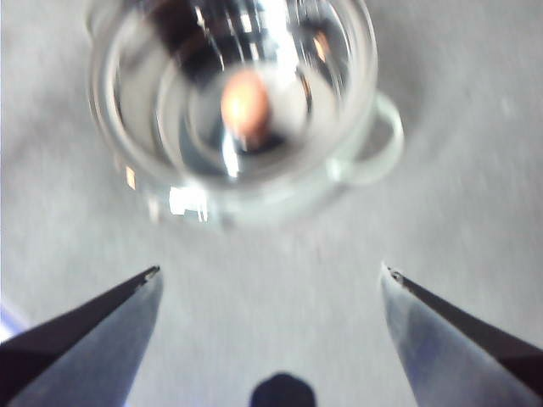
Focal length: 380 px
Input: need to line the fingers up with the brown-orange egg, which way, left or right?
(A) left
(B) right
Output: (A) left
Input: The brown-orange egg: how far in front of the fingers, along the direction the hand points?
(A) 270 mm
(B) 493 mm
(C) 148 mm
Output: (A) 270 mm
